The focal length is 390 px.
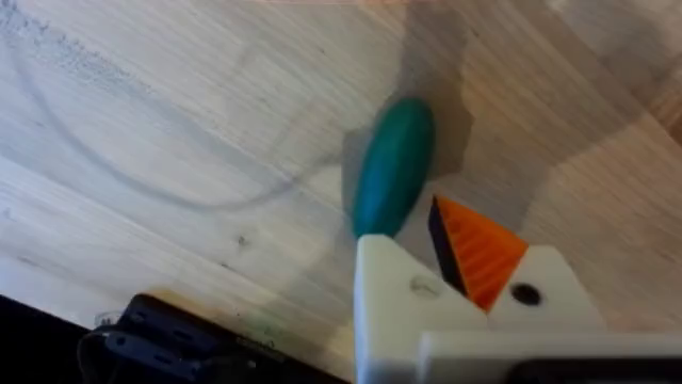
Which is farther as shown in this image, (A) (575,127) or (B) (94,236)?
(B) (94,236)

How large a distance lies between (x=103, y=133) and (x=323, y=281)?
0.158 metres

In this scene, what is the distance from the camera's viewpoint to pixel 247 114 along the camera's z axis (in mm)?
198

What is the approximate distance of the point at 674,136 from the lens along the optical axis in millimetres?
195

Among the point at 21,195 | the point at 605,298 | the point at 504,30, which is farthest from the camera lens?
the point at 605,298

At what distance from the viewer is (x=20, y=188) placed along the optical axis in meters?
0.232

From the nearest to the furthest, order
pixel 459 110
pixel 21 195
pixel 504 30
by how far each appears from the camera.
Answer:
pixel 504 30 < pixel 459 110 < pixel 21 195

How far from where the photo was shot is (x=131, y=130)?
207 millimetres

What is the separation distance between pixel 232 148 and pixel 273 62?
0.053 meters

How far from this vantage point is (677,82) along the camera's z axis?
0.180m

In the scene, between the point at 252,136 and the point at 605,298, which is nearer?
the point at 252,136

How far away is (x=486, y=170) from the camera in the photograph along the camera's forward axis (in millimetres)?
211

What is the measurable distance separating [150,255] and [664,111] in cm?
30.3

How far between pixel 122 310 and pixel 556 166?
31.1cm

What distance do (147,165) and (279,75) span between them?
9.5 cm

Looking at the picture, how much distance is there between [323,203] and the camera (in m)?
0.228

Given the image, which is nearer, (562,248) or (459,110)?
(459,110)

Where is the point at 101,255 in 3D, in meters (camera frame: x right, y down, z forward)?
(-0.159, 0.040, 0.262)

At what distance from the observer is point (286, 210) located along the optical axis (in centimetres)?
23.3

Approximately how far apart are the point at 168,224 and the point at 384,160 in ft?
0.475

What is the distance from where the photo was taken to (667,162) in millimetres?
203

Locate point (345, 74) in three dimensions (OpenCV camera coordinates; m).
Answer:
(0.004, -0.058, 0.184)

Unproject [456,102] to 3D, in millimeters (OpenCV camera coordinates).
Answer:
(58, -45, 190)
